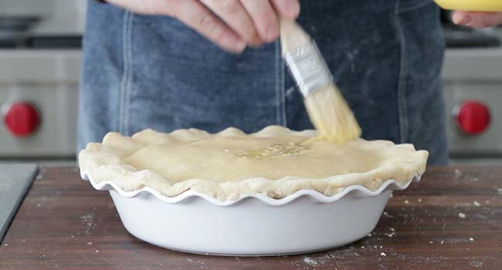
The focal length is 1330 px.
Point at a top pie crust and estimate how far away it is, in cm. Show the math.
Location: (245, 163)
Edge pixels: (79, 160), (425, 163)
Span in pixels = √((425 − 79)² + (163 − 160)²) = 346 px
True span ≈ 28.3 cm
Distance = focal length × true span ÷ span in pixels = 1330 × 28.3 ÷ 346 = 108.8 cm
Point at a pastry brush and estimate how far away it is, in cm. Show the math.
Location: (317, 85)
Edge pixels: (283, 18), (345, 140)
Span in pixels = √((345 − 283)² + (140 − 18)²) = 137 px
True span ≈ 11.5 cm
Distance = focal length × true span ÷ span in pixels = 1330 × 11.5 ÷ 137 = 111.6 cm
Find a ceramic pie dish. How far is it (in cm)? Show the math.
Location: (246, 198)
Edge pixels: (83, 177), (416, 180)
Span in pixels = √((416 − 83)² + (180 − 177)²) = 333 px
True span ≈ 26.0 cm
Distance = focal length × true span ÷ span in pixels = 1330 × 26.0 ÷ 333 = 103.8 cm
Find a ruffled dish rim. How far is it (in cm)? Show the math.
Location: (256, 196)
Edge pixels: (80, 175), (418, 180)
Span in pixels = √((418 − 80)² + (180 − 175)²) = 338 px
True span ≈ 26.0 cm
Distance = focal length × true span ÷ span in pixels = 1330 × 26.0 ÷ 338 = 102.3 cm
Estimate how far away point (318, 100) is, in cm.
111.8
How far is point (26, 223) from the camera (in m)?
1.12
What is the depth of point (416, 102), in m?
1.49
